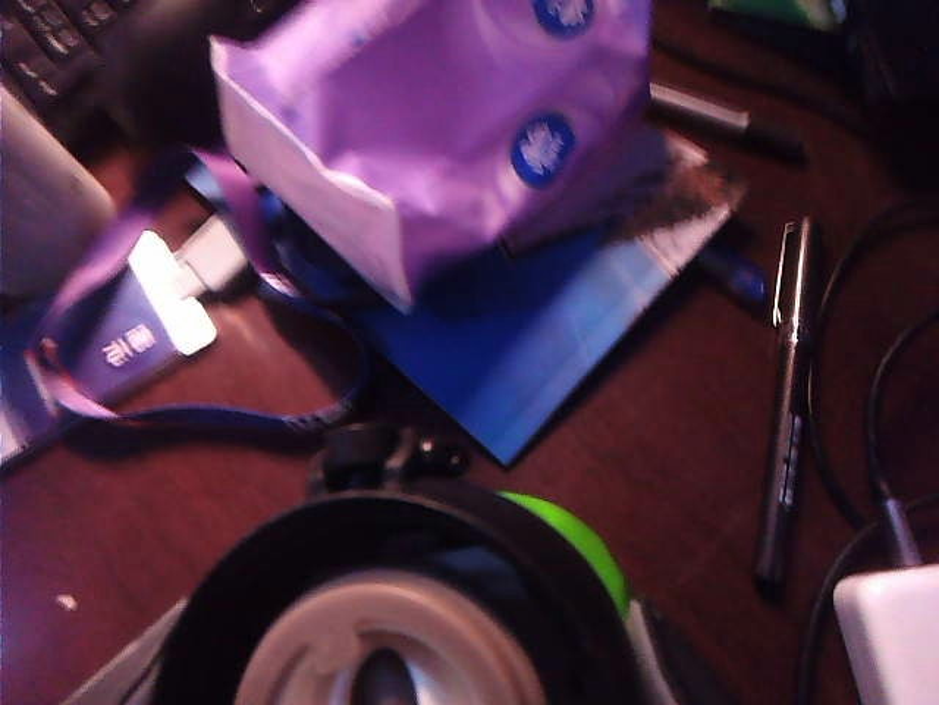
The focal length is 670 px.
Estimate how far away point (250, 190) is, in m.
0.275
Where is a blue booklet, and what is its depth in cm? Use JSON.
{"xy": [550, 345], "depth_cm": 25.2}
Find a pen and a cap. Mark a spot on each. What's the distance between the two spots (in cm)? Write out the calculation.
Pen: pixel (781, 426), depth ≈ 23.3 cm
Cap: pixel (393, 619), depth ≈ 8.2 cm
Gap in the image plane ≈ 11.6 cm
Depth gap = 23.3 - 8.2 = 15.1 cm
Total distance = √(gap in the image plane² + depth gap²) = √(11.6² + 15.1²) = 19.0 cm
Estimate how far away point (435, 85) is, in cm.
21.4
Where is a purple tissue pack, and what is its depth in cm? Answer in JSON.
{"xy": [442, 124], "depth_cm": 21.7}
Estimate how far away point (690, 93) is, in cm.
29.7
